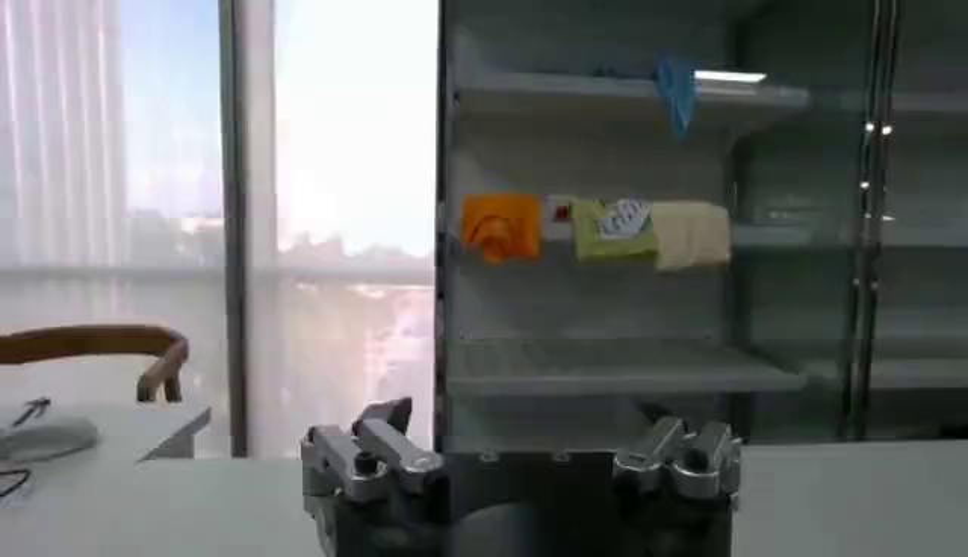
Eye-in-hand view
**Question:** I'd like the distance from the camera to the cloth near (502, 215). In cm, please. Number only.
**Answer:** 112.8

**Question:** how wide the cloth near (502, 215) is (cm)? Number only.
**Answer:** 17.9

